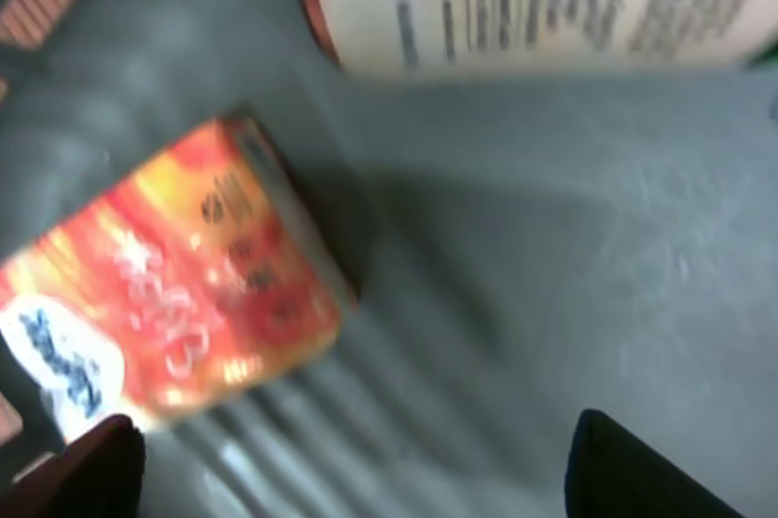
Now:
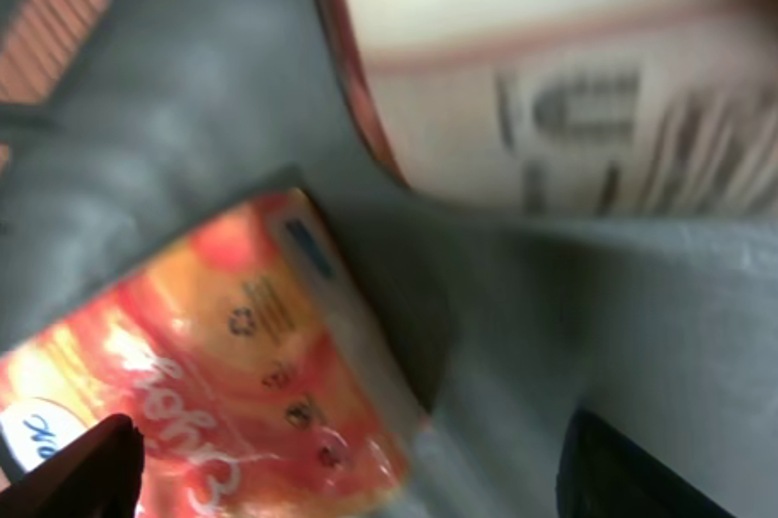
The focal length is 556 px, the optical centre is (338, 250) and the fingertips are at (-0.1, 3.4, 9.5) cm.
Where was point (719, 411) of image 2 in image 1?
[564, 272]
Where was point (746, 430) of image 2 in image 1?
[583, 285]
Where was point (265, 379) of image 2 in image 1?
[231, 254]
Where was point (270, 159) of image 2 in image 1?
[226, 97]
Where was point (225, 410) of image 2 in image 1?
[198, 284]
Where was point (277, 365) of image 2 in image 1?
[240, 242]
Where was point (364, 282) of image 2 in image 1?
[306, 197]
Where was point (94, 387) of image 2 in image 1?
[86, 278]
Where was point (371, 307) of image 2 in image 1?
[310, 212]
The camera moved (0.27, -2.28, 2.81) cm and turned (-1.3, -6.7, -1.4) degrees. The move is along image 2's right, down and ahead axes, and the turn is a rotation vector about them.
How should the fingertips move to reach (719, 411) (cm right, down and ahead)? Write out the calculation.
Match in image 1: (564, 272)
Lens distortion: small
Corrected for the turn = (564, 272) rotated by (1.3, 6.7, 1.4) degrees = (643, 267)
Disparity in y = 267 - 411 = -144 px
Pixels from centre = 267 - 250 = 17 px
Depth = (focal length · move down - pixels from centre · move ahead) / disparity = (556 · (-2.28) - 17 · 2.81) / (-144) = (-1267.68 - 47.77) / (-144) = -1315.45 / (-144) = 9.1 cm
Right of the camera = (x - centre x) · depth / focal length = (719 - 338) · 9.1 / 556 = 6.2 cm
Down from the camera = (y - centre y) · depth / focal length = (411 - 250) · 9.1 / 556 = 2.6 cm
From the fingertips = (right, down, depth) - fingertips = (6.2, 2.6, 9.1) - (-0.1, 3.4, 9.5) = (6.3, -0.8, -0.4) cm
Is that point where the fingertips would close? no
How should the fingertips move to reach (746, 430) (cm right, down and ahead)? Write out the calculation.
Match in image 1: (583, 285)
Lens distortion: small
Corrected for the turn = (583, 285) rotated by (1.3, 6.7, 1.4) degrees = (664, 281)
Disparity in y = 281 - 430 = -149 px
Pixels from centre = 281 - 250 = 31 px
Depth = (focal length · move down - pixels from centre · move ahead) / disparity = (556 · (-2.28) - 31 · 2.81) / (-149) = (-1267.68 - 87.11) / (-149) = -1354.79 / (-149) = 9.1 cm
Right of the camera = (x - centre x) · depth / focal length = (746 - 338) · 9.1 / 556 = 6.7 cm
Down from the camera = (y - centre y) · depth / focal length = (430 - 250) · 9.1 / 556 = 2.9 cm
From the fingertips = (right, down, depth) - fingertips = (6.7, 2.9, 9.1) - (-0.1, 3.4, 9.5) = (6.8, -0.5, -0.4) cm
Is that point where the fingertips would close? no
